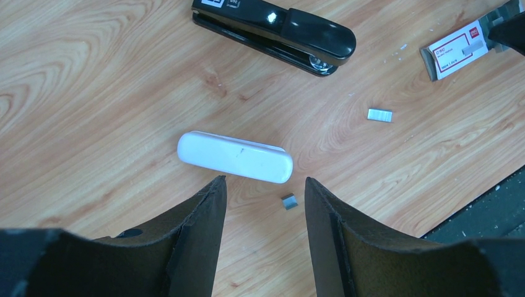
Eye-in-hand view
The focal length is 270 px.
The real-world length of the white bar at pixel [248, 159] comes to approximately 103 mm.
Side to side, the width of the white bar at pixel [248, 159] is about 31 mm.
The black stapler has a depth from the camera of 220 mm.
